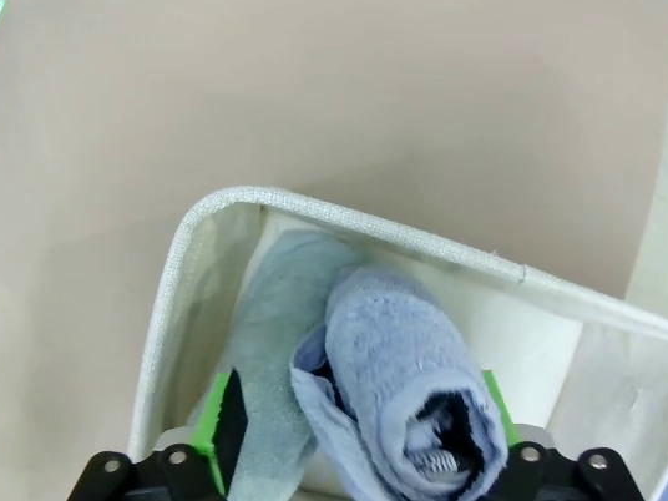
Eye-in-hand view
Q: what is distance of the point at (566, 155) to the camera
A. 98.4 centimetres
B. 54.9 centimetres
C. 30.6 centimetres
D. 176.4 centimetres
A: C
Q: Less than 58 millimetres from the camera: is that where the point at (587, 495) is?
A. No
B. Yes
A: A
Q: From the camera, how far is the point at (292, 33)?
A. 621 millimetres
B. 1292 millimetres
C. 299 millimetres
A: C
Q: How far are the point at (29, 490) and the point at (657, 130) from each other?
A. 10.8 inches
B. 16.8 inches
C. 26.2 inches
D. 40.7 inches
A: C
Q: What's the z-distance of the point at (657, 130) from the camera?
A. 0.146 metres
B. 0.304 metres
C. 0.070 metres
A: B
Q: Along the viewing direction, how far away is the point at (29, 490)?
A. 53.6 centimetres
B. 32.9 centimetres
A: B
